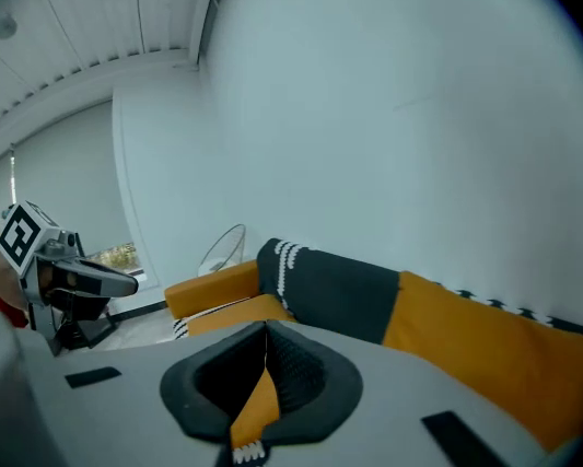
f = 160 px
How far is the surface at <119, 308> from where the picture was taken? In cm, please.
112.1 cm

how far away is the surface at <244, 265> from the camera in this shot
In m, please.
0.922 m

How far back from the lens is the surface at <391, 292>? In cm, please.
33.8 cm

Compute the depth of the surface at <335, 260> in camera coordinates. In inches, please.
20.3 in

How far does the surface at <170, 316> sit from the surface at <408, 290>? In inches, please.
74.1 in

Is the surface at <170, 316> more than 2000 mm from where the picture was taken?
No

